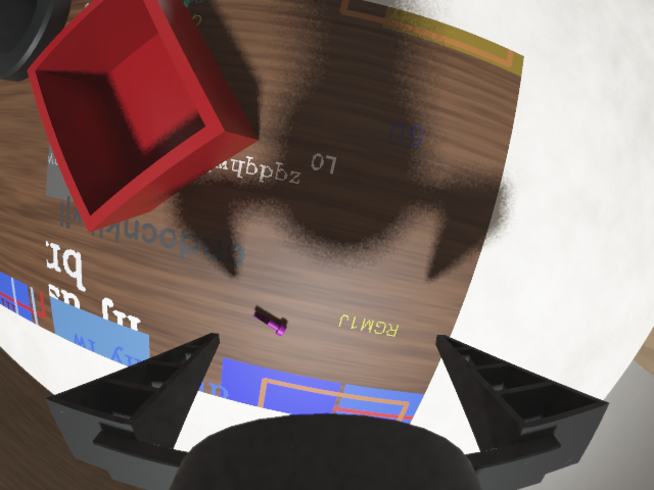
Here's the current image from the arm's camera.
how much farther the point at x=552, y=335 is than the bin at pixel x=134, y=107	36 mm
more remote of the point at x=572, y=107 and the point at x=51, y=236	the point at x=51, y=236
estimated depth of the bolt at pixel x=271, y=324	180 mm
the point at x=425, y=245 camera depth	173 mm
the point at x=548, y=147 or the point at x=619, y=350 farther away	the point at x=619, y=350
